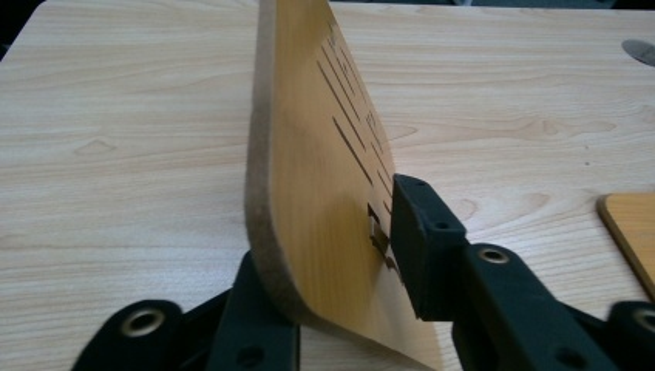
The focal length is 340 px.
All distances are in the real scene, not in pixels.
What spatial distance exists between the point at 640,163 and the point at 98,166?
35.3 cm

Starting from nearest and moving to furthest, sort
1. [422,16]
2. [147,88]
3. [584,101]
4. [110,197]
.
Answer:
1. [110,197]
2. [147,88]
3. [584,101]
4. [422,16]

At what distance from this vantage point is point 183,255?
16.3cm

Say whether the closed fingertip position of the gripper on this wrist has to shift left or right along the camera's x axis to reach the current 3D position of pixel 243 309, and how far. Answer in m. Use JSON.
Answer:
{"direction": "left", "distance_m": 0.025}

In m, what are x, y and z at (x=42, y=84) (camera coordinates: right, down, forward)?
(-0.188, -0.067, 0.219)

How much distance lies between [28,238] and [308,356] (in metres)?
0.144

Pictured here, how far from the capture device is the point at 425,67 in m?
0.275

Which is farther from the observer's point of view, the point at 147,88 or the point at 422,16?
the point at 422,16

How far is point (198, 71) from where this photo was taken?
243mm

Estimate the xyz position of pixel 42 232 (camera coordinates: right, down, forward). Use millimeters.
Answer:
(-139, 23, 162)

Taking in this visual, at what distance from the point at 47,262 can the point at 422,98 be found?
245mm

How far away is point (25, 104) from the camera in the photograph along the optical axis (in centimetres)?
20.7

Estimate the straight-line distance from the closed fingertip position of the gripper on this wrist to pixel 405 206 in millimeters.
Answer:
25

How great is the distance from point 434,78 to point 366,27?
83mm

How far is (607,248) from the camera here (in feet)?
0.625

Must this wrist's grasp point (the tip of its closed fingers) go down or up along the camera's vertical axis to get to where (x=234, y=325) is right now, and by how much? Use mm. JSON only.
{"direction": "down", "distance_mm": 16}

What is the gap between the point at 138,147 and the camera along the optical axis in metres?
0.198

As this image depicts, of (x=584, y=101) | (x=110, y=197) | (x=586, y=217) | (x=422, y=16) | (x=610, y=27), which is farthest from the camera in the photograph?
(x=610, y=27)

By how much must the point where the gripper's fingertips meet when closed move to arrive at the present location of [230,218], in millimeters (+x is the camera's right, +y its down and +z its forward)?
(-61, 10, 64)

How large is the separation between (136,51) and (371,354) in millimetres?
259

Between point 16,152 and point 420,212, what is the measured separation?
8.84 inches

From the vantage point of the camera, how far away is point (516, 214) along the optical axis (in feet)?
0.649

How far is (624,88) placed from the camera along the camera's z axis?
28.7cm

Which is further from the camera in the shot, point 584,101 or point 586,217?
point 584,101

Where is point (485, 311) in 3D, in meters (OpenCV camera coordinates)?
(0.028, 0.023, 0.060)

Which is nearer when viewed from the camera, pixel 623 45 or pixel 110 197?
pixel 110 197

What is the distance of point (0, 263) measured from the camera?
152mm
